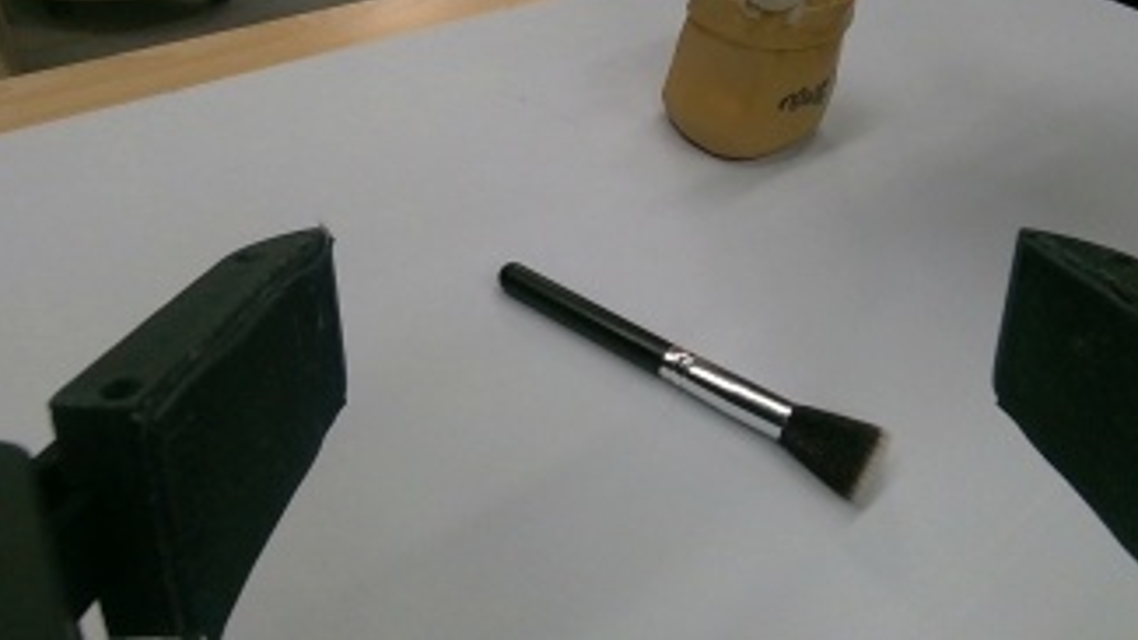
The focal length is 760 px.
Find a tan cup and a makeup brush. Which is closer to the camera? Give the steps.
Tan cup: pixel (751, 82), depth ≈ 34.4 cm
Makeup brush: pixel (831, 442), depth ≈ 23.6 cm
Depths: 23.6 < 34.4
Answer: makeup brush
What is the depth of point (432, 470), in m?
0.236
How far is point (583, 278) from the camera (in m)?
0.305
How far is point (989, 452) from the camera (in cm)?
25.2
